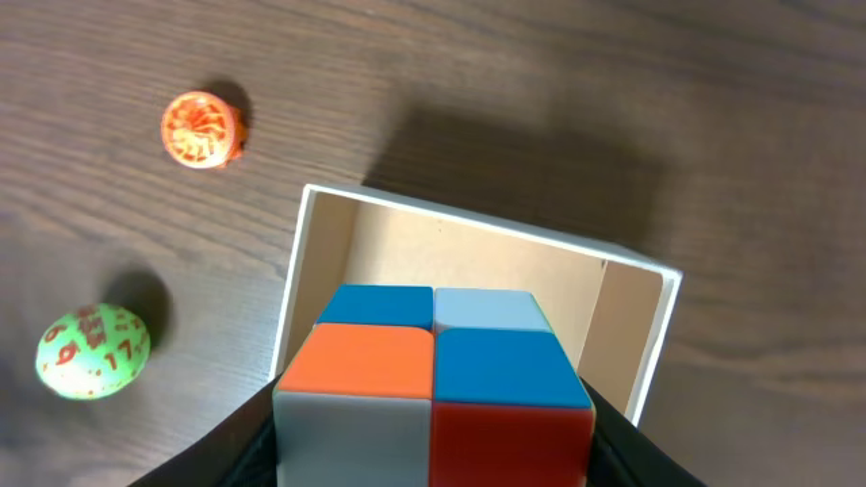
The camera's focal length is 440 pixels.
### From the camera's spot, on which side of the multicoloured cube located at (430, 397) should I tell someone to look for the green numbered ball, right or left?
Left.

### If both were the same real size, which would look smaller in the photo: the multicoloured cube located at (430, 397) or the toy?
The toy.

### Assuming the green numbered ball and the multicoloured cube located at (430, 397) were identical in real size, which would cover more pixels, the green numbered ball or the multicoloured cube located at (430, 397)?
The multicoloured cube.

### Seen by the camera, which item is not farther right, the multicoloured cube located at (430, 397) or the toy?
The toy.

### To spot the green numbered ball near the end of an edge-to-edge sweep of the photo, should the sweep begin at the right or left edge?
Right.

